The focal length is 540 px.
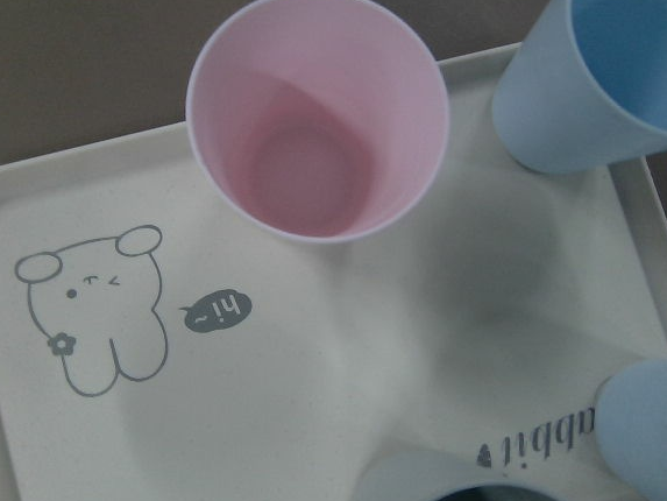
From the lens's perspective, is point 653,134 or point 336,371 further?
point 336,371

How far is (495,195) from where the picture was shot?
0.25 metres

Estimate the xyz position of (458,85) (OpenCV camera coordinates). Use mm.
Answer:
(57, -76, 250)

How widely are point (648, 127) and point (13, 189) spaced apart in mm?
237

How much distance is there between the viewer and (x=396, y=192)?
188 millimetres

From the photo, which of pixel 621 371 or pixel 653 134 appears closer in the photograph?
pixel 653 134

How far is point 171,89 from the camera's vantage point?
23.9 centimetres

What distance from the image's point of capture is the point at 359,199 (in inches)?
9.10

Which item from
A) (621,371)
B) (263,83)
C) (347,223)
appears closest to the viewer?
(263,83)

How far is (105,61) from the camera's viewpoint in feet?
0.78

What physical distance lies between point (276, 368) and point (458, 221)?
103 millimetres

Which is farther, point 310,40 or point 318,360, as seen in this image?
point 318,360

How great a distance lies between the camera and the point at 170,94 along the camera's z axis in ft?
0.78

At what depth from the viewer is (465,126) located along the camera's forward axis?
0.25 meters

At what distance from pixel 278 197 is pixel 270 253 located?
0.96 inches

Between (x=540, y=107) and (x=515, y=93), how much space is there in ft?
0.07

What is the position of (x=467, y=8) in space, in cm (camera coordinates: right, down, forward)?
(6.4, -11.6, 26.0)

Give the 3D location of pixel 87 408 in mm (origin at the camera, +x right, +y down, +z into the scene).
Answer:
(-99, 64, 218)

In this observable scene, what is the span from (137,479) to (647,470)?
0.20m

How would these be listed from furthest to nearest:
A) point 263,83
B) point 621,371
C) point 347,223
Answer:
point 621,371 → point 347,223 → point 263,83

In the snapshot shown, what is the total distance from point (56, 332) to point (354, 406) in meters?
0.13

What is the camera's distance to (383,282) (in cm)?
23.8

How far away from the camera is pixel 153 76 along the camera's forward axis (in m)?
0.24
